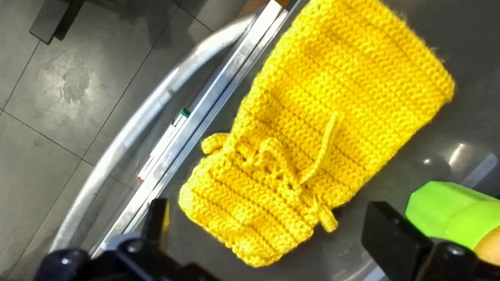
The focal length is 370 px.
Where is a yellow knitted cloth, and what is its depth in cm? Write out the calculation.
Position in the image: (353, 84)
Edge pixels: (216, 237), (403, 23)
Apparent size = √((403 - 216)² + (237 - 23)²) = 284 px
Physical size ≈ 27.4 cm
Distance = focal length · physical size / apparent size = 370 · 27.4 / 284 = 35.7 cm
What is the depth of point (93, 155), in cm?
128.6
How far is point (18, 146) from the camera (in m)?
1.281
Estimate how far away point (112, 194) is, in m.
0.505
